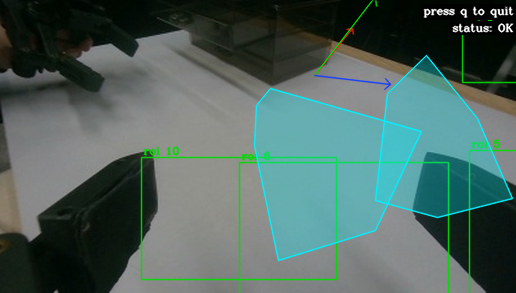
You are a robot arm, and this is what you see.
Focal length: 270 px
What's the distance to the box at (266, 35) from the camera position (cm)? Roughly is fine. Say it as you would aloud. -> Thirty-six centimetres.
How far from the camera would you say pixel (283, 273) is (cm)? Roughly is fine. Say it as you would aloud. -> Eighteen centimetres.
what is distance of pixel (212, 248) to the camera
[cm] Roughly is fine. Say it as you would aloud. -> Twenty centimetres.
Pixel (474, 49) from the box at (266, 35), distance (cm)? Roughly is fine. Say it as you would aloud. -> One hundred fifty-two centimetres.
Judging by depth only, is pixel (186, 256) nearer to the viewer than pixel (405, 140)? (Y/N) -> Y.
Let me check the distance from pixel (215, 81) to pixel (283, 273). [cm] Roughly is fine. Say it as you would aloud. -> Twenty-nine centimetres.
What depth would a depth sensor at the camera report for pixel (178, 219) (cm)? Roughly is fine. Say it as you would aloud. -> Twenty-one centimetres.
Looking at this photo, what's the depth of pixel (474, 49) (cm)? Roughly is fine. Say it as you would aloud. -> One hundred thirty-seven centimetres.
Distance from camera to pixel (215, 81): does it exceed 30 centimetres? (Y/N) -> Y.
